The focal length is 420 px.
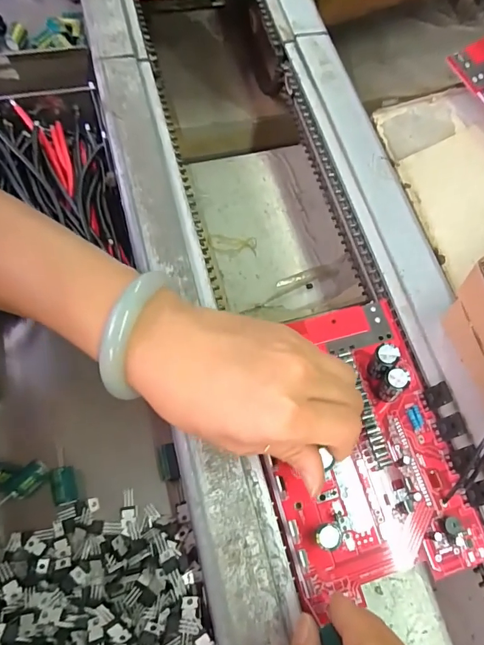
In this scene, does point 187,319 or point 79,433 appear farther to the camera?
point 79,433

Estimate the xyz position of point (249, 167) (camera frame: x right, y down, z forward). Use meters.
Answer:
(0.018, -0.180, 0.537)

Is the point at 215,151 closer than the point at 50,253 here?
No

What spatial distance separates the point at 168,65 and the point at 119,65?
189mm

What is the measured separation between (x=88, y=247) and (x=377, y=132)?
292 millimetres

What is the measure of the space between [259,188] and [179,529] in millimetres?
384

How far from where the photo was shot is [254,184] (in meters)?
0.526

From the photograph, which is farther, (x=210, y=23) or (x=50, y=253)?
(x=210, y=23)

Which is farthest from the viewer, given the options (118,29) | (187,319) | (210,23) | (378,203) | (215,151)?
(210,23)

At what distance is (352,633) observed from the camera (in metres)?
0.163

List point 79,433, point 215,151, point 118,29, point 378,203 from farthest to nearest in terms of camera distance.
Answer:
point 215,151 → point 118,29 → point 79,433 → point 378,203

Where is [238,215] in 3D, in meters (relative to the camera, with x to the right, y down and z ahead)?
(0.004, -0.117, 0.509)

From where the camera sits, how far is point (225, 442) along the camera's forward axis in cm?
21.7

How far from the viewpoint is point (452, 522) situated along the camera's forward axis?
0.244 meters

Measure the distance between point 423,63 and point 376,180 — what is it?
12.67 inches

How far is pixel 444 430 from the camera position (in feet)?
0.889

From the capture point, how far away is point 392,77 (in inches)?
22.97

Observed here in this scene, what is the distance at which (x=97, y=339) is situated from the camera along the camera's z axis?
0.229 metres

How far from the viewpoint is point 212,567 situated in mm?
244

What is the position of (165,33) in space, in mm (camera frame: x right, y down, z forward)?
(-88, -371, 628)

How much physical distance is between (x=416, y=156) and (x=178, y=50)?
1.277ft

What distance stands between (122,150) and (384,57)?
424 mm

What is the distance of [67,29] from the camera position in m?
0.552
